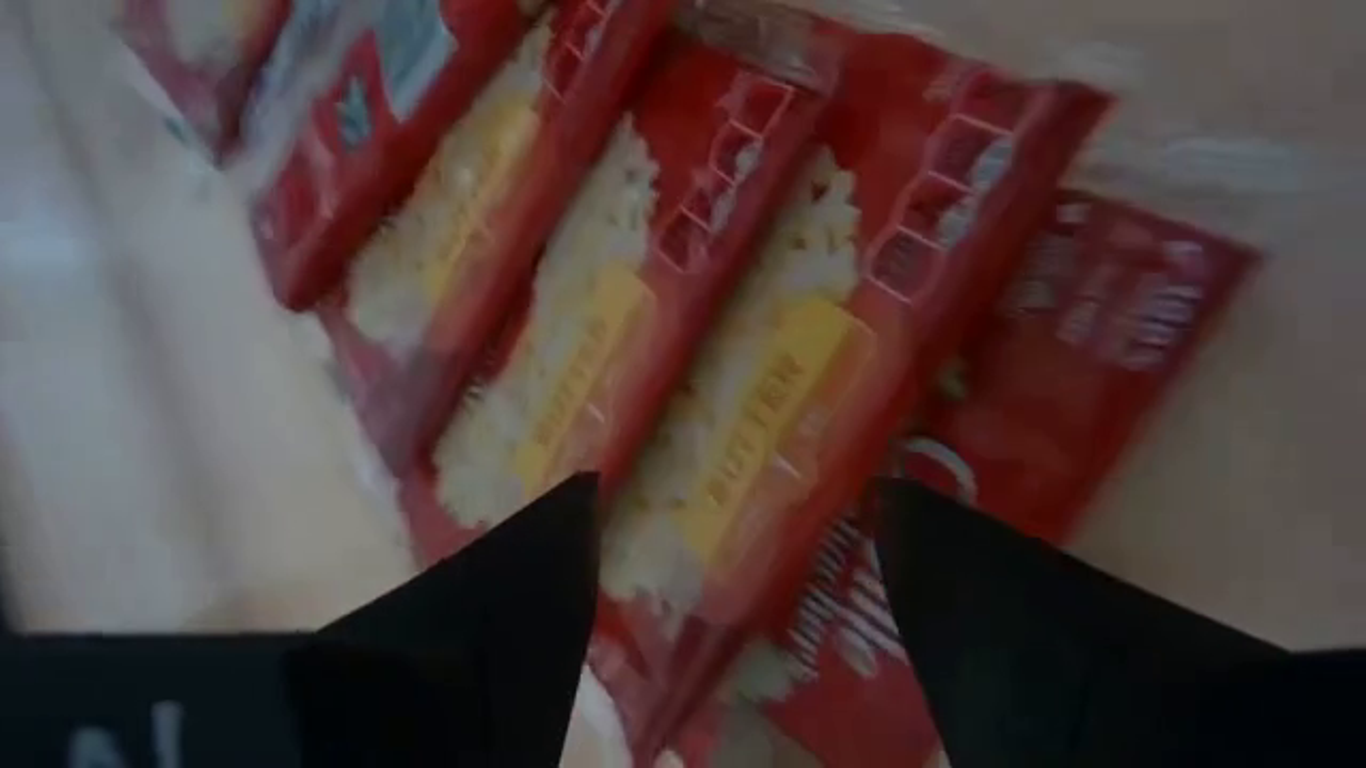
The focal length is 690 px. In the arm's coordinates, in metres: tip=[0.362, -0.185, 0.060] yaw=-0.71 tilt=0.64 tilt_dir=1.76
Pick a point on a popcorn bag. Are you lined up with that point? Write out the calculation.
Popcorn bag: pixel (950, 139)
Where the gripper would land if it went straight down: (848, 481)
Error right in the image ≈ 0.023 m
Error up in the image ≈ 0.070 m
Image right, in the arm's axes = (cos(yaw), sin(yaw)) = (cos(-0.71), sin(-0.71)) = (0.758, -0.652)
Image up, in the arm's axes = (-sin(yaw), cos(yaw)) = (0.652, 0.758)
Move = error right * image right + error up * image up = 0.023 * (0.758, -0.652) + 0.070 * (0.652, 0.758) = (0.063, 0.038) m
Target = tip + move = (0.362, -0.185) + (0.063, 0.038) = (0.425, -0.147) m
Length of the move = sqrt(0.063^2 + 0.038^2) = 0.074 m
Lined up (within 0.02 m)? 0.074 >= 0.02, so no
